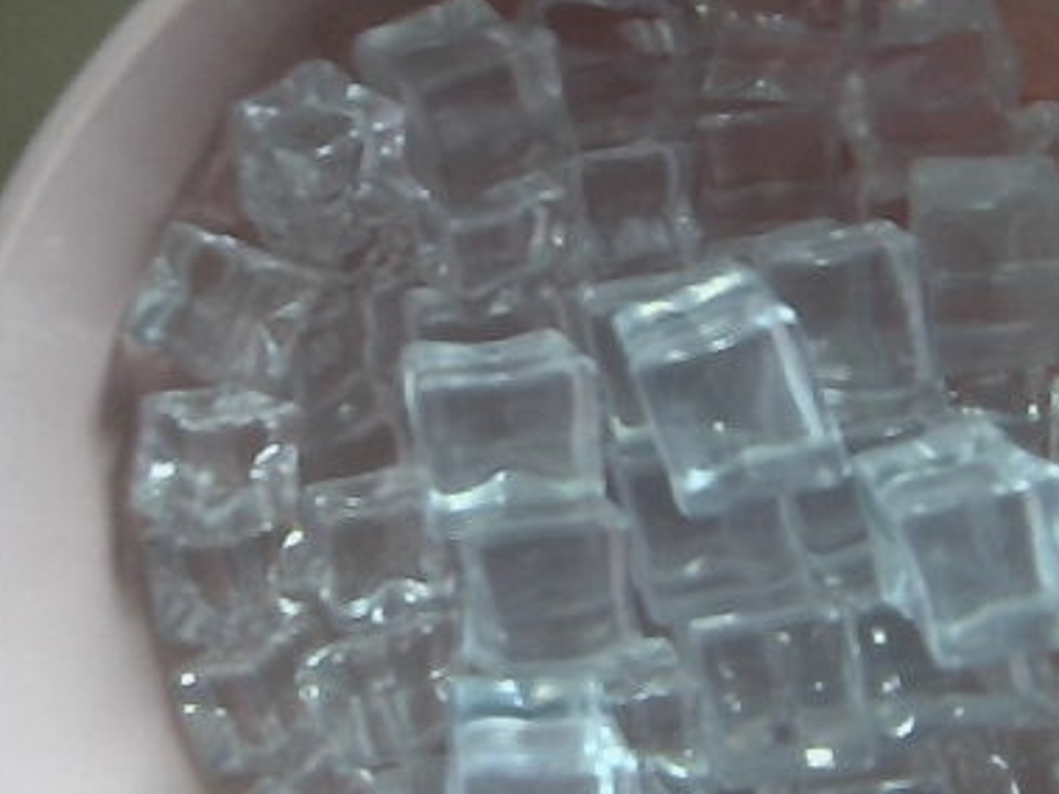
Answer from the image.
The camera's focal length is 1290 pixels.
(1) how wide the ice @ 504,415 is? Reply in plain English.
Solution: It measures about 2.6 centimetres.
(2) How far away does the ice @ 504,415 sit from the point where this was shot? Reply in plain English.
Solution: Around 18.3 centimetres.
